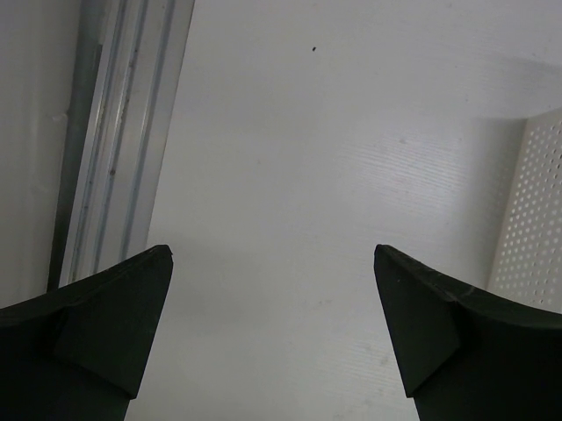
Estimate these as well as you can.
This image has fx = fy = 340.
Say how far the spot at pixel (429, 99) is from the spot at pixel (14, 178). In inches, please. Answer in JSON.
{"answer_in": 17.7}
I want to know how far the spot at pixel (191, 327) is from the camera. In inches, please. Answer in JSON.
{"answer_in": 14.8}
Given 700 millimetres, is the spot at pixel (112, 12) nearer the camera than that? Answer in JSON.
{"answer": true}
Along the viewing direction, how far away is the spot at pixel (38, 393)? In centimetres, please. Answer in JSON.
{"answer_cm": 7.1}
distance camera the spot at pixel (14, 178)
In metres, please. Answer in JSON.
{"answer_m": 0.361}
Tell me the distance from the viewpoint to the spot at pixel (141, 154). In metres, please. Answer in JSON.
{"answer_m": 0.380}
